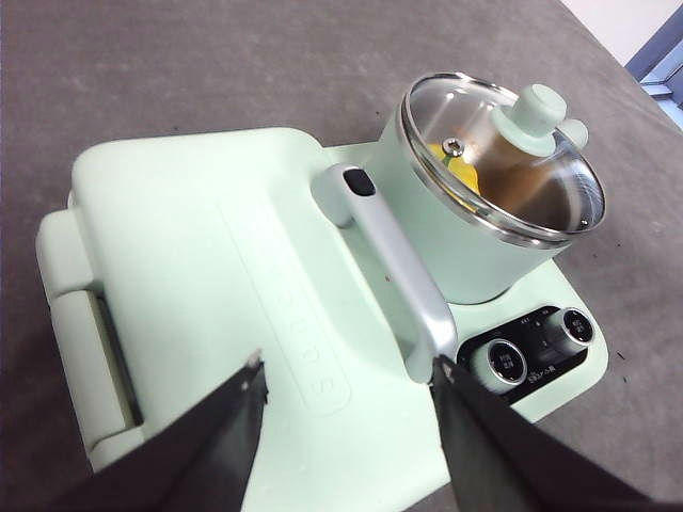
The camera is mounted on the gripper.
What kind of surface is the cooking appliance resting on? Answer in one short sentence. It is resting on a flat, dull grey-brown surface.
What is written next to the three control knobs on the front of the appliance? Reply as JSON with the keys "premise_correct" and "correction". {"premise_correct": false, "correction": "There are two control knobs, not three, and the small writing by them is too blurry to read."}
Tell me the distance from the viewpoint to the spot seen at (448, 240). 31.3 centimetres
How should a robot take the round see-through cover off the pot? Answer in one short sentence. Grip the knob on top and lift it straight up gently, since the cover looks like glass and could break.
